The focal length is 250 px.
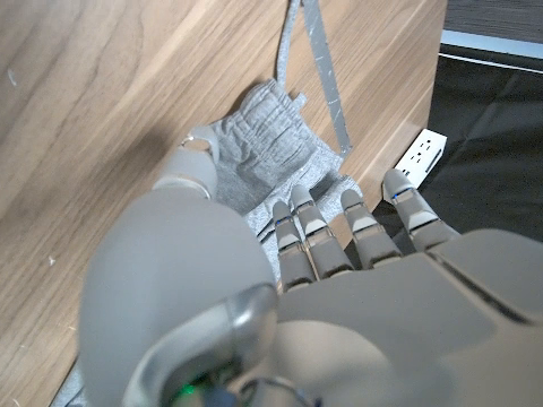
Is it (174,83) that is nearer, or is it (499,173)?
(174,83)

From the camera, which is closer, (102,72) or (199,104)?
(102,72)

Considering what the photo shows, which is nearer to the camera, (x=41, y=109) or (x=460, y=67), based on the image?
(x=41, y=109)

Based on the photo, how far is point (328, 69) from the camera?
0.25 metres

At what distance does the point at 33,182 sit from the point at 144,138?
0.198ft

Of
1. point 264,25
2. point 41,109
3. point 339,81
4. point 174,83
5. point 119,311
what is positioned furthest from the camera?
point 339,81

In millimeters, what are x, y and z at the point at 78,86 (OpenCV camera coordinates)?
(-97, -54, 128)

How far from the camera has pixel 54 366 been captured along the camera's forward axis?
0.20 metres

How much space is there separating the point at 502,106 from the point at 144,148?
0.67 meters

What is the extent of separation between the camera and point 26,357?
0.18m

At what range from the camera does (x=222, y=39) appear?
16.6cm

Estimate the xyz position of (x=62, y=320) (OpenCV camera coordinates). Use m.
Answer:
(-0.155, 0.080, 0.181)

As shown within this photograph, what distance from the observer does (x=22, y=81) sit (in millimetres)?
114

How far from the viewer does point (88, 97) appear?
0.13 meters

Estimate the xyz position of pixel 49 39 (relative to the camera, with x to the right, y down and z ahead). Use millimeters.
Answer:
(-99, -67, 114)

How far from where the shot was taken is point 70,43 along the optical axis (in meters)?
0.12

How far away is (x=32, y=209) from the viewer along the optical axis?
0.454 ft

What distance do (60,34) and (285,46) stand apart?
0.14 metres

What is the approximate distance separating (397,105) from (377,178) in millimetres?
135

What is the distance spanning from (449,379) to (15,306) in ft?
0.74

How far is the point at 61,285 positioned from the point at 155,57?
5.98 inches

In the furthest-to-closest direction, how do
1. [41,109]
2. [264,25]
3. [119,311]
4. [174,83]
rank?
[264,25] → [174,83] → [41,109] → [119,311]

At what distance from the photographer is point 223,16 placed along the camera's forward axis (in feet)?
0.52
